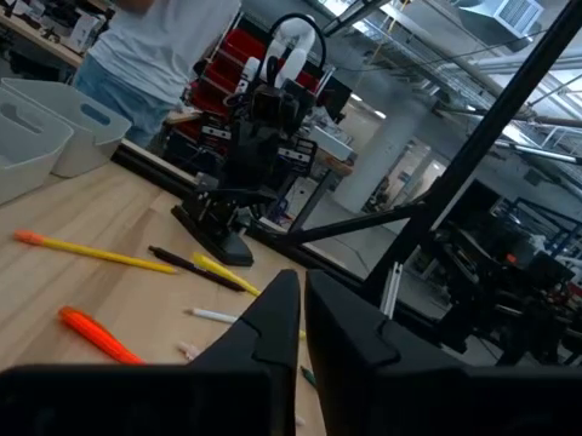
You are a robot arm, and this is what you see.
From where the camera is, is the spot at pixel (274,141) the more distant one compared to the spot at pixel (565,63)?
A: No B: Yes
A
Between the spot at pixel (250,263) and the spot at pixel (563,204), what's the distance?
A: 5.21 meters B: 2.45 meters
A
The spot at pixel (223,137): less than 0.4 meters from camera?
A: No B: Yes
A
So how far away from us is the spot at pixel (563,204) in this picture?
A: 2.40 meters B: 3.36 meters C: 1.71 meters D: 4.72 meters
D
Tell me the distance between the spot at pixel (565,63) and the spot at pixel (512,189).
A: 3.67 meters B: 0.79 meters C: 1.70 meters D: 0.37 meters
C
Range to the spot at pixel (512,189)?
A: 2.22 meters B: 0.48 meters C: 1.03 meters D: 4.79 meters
D
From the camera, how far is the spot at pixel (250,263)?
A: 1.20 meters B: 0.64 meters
B
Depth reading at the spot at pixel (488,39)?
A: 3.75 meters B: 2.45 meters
A
